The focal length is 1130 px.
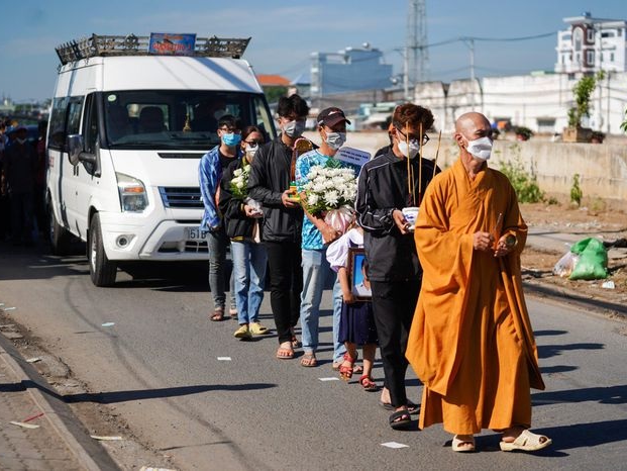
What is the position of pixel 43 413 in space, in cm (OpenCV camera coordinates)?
(-166, 110, 702)

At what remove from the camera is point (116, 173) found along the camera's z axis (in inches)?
509

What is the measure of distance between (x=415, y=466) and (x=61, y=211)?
36.0 feet

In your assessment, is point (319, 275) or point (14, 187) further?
point (14, 187)

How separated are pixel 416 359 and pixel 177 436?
163 centimetres

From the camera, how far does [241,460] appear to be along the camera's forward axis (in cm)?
644

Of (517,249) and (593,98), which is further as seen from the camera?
(593,98)

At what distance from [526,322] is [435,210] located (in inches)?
31.5

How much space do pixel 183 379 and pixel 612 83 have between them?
61.0 meters

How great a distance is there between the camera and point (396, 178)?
23.2 feet

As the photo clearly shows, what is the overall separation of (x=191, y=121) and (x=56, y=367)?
5.22m

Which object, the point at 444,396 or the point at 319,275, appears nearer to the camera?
the point at 444,396

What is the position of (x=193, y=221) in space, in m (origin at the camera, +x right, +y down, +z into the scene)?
(-1.36, -0.15, 12.88)

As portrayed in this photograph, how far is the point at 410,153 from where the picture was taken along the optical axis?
7021mm

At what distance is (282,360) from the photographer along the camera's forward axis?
9.36 m

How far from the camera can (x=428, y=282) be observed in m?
6.40

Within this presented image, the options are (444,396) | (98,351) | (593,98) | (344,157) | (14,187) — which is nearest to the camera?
(444,396)

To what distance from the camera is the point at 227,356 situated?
376 inches

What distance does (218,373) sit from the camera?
29.0 ft

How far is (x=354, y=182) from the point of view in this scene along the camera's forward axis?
323 inches

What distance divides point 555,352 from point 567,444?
3.08 m

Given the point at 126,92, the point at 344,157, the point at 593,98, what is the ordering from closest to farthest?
the point at 344,157
the point at 126,92
the point at 593,98

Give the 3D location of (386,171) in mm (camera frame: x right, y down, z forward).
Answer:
(455, -401, 7081)
